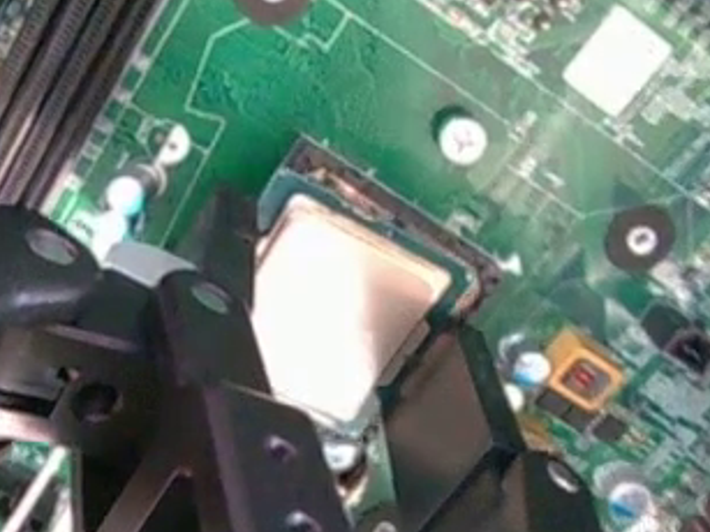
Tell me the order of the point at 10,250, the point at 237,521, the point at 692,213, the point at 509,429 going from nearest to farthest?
1. the point at 237,521
2. the point at 10,250
3. the point at 509,429
4. the point at 692,213

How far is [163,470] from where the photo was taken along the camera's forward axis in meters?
0.092

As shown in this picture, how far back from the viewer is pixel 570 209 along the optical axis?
16.0 centimetres

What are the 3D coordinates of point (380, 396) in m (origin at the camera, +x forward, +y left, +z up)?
(0.168, -0.004, -0.024)

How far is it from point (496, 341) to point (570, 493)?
4.8 centimetres

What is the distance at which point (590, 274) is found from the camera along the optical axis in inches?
6.50

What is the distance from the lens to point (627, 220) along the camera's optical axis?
0.162 m

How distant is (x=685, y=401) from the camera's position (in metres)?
0.177

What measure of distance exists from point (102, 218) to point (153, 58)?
0.026 m

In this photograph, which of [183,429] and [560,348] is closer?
[183,429]

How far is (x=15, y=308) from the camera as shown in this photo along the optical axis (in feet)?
0.315

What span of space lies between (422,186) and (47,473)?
0.279 ft

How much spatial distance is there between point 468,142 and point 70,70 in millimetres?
63

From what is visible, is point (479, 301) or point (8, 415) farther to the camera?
point (479, 301)

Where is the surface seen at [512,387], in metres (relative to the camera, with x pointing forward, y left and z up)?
(0.165, -0.028, -0.022)

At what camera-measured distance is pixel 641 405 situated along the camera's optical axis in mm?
177

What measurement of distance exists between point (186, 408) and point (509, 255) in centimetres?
8.4

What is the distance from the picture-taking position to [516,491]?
12.1 cm

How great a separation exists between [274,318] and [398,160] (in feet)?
0.109

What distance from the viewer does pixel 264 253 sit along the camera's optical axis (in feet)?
0.499

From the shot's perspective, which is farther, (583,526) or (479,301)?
(479,301)

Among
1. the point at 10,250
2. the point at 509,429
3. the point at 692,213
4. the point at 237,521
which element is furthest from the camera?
the point at 692,213

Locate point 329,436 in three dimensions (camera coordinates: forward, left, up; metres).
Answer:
(0.171, 0.005, -0.032)
